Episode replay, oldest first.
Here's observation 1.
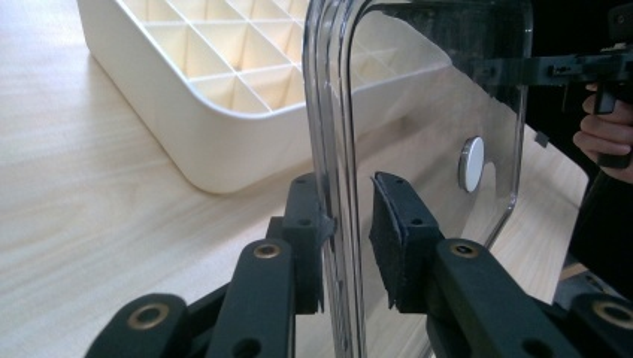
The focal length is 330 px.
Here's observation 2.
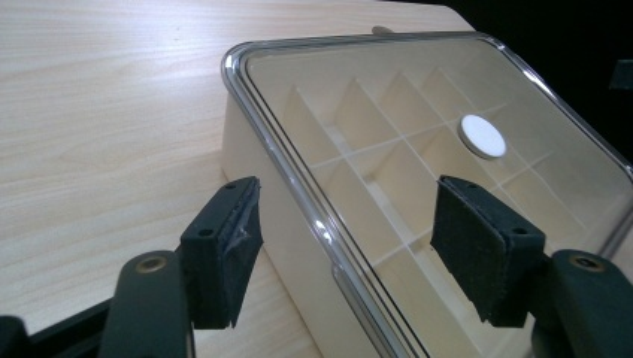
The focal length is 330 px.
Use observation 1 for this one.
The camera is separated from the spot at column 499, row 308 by 5.4 cm.
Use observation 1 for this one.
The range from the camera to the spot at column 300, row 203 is 8.9 cm.
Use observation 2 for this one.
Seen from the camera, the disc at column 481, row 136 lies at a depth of 21.4 cm.
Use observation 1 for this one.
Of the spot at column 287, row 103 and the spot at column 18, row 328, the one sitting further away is the spot at column 287, row 103.
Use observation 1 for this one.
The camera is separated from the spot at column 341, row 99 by 7.9 cm.
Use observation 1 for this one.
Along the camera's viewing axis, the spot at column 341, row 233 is 9.0 cm out.
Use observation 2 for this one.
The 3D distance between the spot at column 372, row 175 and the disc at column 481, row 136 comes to 8.4 cm.
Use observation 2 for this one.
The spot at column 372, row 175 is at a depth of 26.1 cm.
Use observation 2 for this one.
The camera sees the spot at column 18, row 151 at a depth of 18.2 cm.
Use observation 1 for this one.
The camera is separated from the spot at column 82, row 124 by 21.1 cm.
